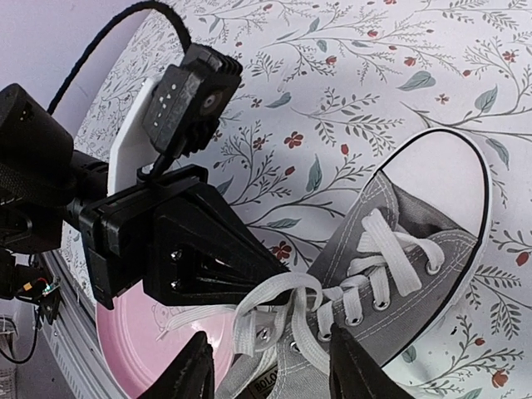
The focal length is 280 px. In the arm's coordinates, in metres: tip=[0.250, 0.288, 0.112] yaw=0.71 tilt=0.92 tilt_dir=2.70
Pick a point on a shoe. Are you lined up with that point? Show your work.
Shoe: pixel (416, 283)
Spot straight below the gripper: (311, 331)
Offset right in the picture ~ 0.052 m
Offset up in the picture ~ 0.019 m
Picture right, in the arm's axes = (cos(yaw), sin(yaw)) = (cos(0.71), sin(0.71)) = (0.758, 0.652)
Picture up, in the arm's axes = (-sin(yaw), cos(yaw)) = (-0.652, 0.758)
Move = offset right * picture right + offset up * picture up = 0.052 * (0.758, 0.652) + 0.019 * (-0.652, 0.758) = (0.027, 0.048) m
Goal = tip + move = (0.250, 0.288) + (0.027, 0.048) = (0.277, 0.336) m
Length of the move = sqrt(0.027**2 + 0.048**2) = 0.055 m
Lined up (within 0.02 m)? 0.055 >= 0.02, so no
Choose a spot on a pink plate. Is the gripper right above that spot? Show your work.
Pink plate: pixel (141, 353)
Spot straight below the gripper: (311, 331)
Offset right in the picture ~ -0.209 m
Offset up in the picture ~ -0.043 m
Picture right, in the arm's axes = (cos(yaw), sin(yaw)) = (cos(0.71), sin(0.71)) = (0.758, 0.652)
Picture up, in the arm's axes = (-sin(yaw), cos(yaw)) = (-0.652, 0.758)
Move = offset right * picture right + offset up * picture up = -0.209 * (0.758, 0.652) + (-0.043) * (-0.652, 0.758) = (-0.130, -0.169) m
Goal = tip + move = (0.250, 0.288) + (-0.130, -0.169) = (0.120, 0.119) m
Length of the move = sqrt((-0.130)**2 + (-0.169)**2) = 0.213 m
Lined up (within 0.02 m)? 0.213 >= 0.02, so no
